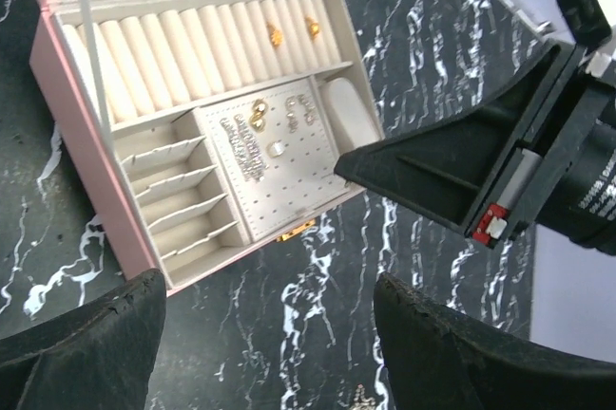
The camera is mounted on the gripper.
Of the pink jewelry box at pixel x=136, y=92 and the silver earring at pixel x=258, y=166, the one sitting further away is the silver earring.
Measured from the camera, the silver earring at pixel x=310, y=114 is three hundred nineteen millimetres away.
